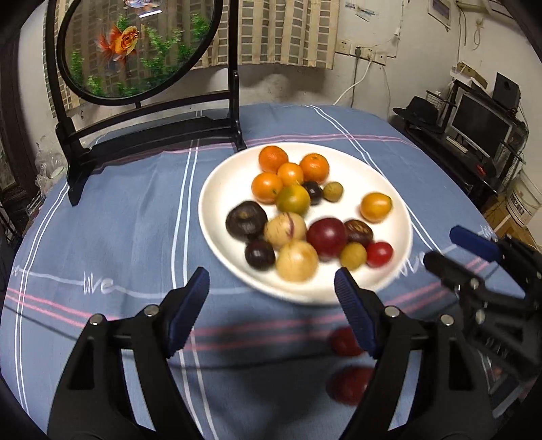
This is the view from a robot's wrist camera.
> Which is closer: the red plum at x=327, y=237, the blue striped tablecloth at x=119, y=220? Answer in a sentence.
Of the red plum at x=327, y=237 and the blue striped tablecloth at x=119, y=220, the one in front from the camera's view is the red plum.
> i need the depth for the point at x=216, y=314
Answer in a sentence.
The depth of the point at x=216, y=314 is 6.5 inches.
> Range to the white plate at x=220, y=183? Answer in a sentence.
Looking through the camera, the white plate at x=220, y=183 is about 10.1 inches away.
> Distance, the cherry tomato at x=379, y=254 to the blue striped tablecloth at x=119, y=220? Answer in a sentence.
The 3D distance between the cherry tomato at x=379, y=254 and the blue striped tablecloth at x=119, y=220 comes to 12.7 inches.
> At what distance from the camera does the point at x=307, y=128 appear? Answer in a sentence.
Along the camera's viewing axis, the point at x=307, y=128 is 16.0 inches out.
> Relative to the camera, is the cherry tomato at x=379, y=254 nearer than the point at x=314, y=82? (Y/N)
Y.
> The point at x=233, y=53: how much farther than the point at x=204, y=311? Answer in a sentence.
The camera's distance to the point at x=233, y=53 is greater than its distance to the point at x=204, y=311 by 3.6 inches.
